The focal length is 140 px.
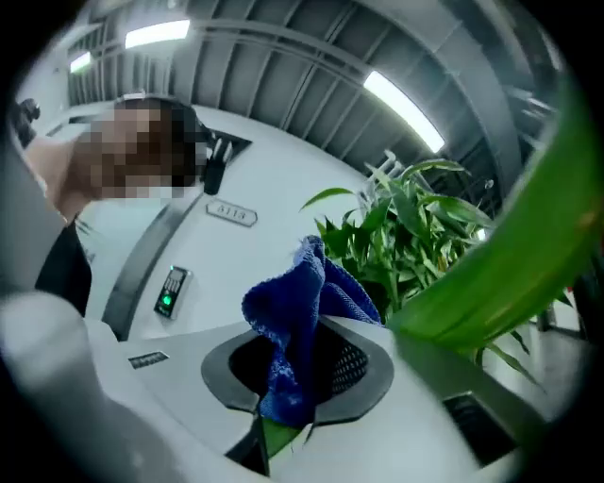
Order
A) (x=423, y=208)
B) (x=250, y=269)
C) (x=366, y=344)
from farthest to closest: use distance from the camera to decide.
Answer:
(x=250, y=269) → (x=423, y=208) → (x=366, y=344)

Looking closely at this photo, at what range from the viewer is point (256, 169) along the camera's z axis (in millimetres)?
903

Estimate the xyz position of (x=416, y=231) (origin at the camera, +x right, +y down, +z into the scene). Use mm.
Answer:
(212, -17, 224)

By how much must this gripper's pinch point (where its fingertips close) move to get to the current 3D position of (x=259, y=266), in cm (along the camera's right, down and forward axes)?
(-17.6, 5.6, 47.3)

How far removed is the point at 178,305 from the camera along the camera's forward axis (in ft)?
1.206

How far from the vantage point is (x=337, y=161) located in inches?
64.06

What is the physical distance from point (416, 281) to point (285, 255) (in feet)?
1.726

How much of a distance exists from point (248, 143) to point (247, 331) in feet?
4.297

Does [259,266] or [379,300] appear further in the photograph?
[259,266]

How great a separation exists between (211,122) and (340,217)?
5.232 feet

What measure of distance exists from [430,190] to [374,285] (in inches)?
87.94

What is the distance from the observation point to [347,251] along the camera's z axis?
1.065 feet

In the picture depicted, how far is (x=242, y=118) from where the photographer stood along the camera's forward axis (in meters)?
1.339

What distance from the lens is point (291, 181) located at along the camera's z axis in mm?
987

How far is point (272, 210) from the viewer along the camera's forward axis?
766mm

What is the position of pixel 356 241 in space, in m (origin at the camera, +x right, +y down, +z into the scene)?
(0.123, 0.003, 0.315)

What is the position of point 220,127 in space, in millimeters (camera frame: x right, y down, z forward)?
(-795, -1094, 1050)

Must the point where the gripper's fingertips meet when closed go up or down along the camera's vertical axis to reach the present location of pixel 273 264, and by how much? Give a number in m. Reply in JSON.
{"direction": "down", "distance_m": 0.052}

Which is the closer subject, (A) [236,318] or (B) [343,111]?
(A) [236,318]

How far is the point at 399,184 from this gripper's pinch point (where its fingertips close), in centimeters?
33.2

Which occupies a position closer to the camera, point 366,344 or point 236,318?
point 366,344

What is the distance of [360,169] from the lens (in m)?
1.821

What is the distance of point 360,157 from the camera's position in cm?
168.6

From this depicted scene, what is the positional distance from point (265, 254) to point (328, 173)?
110.8cm

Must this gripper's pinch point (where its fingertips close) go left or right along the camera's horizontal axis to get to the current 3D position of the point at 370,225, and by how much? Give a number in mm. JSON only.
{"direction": "right", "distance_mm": 145}

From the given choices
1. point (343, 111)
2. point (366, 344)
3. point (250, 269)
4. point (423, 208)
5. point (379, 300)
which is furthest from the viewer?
point (343, 111)

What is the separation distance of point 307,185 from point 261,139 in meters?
0.728
